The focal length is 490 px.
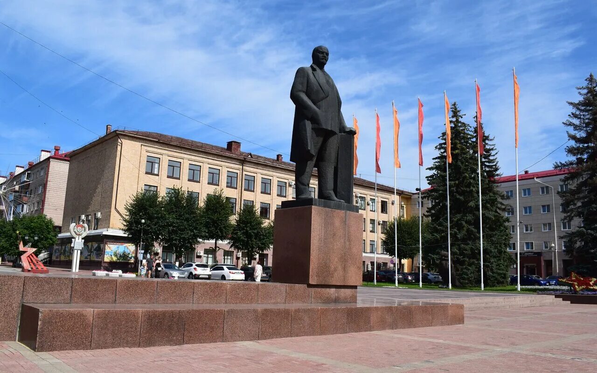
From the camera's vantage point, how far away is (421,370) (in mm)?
5719

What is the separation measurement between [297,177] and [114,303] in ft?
15.0

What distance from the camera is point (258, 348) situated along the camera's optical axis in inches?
264

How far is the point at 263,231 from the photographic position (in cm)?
4456

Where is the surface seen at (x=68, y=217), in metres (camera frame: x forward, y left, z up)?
(50.34, 23.49, -3.21)

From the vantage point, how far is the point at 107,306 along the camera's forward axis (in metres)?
6.57

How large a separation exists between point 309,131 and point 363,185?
5222cm

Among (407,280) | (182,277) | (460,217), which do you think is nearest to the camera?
(182,277)

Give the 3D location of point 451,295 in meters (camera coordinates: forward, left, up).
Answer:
(23.05, -7.14, -5.11)

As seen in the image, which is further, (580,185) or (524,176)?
(524,176)

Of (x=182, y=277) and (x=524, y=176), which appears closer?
(x=182, y=277)

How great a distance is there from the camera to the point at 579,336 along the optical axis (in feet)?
32.5

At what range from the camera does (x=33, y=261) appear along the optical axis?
607 inches

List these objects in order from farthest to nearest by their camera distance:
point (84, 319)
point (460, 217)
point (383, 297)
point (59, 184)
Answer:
point (59, 184) → point (460, 217) → point (383, 297) → point (84, 319)

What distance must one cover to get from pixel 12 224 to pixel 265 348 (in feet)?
169

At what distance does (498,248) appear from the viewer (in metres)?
38.0

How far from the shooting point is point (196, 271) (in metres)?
32.9

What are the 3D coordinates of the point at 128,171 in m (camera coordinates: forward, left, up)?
(42.94, 14.84, 1.28)

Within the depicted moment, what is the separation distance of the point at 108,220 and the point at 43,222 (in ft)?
30.4

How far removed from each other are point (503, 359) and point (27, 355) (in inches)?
234

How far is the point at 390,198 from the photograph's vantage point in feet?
216

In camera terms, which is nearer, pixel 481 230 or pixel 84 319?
pixel 84 319

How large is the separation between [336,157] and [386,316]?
134 inches
